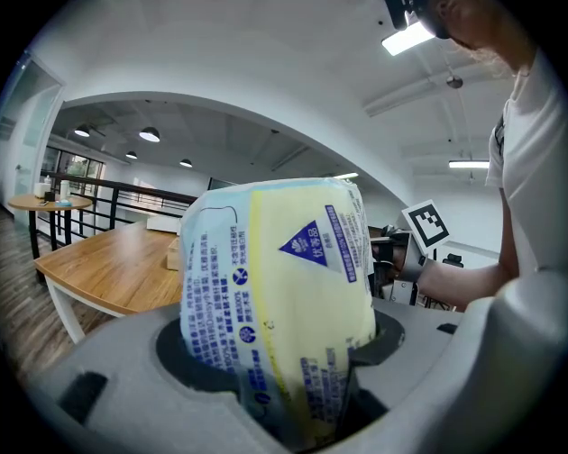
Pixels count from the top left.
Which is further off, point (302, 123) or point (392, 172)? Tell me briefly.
Of point (302, 123) and point (392, 172), the one sitting further away is point (392, 172).
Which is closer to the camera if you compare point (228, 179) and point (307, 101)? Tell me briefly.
Between point (307, 101) and point (228, 179), the nearer to the camera turns out to be point (307, 101).
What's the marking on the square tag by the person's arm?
It's a black and white blocky fiducial-style pattern with a white border.
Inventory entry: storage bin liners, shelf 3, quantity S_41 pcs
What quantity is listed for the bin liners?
The listed quantity is S_41 pcs.
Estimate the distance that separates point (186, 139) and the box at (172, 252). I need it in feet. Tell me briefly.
A straight line from point (186, 139) to the box at (172, 252) would be 22.5 feet long.
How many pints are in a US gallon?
8 pints
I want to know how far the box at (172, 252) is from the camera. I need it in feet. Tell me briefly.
From the lens, the box at (172, 252) is about 1.2 feet away.
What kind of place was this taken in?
It's an indoor room with white walls and ceiling, wooden tables and a dark railing.
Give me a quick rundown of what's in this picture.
A soft plastic pack with blue printed text sits in front of the gripper, with a wooden-topped table behind it on the left and a person in a white top on the right.
